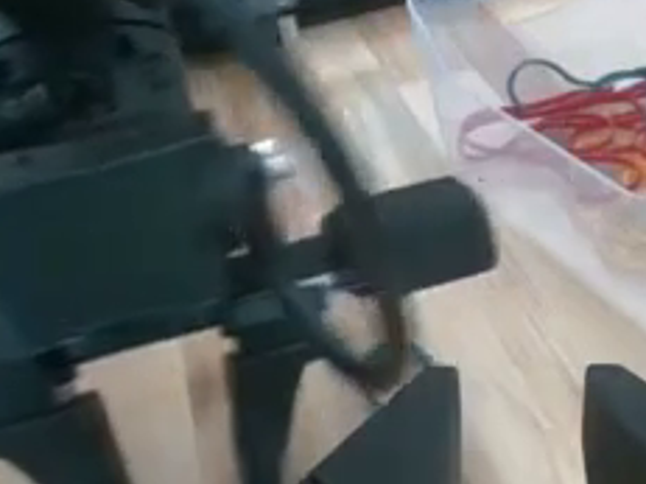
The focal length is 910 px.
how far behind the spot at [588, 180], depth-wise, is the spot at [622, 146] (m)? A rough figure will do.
about 0.08 metres
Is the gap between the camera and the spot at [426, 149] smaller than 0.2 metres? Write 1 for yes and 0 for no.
0
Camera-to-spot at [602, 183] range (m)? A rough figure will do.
about 0.29 metres
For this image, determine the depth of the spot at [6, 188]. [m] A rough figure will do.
about 0.17 metres
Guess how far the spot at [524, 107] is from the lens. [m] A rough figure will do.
about 0.43 metres
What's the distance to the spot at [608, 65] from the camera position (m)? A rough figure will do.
about 0.46 metres
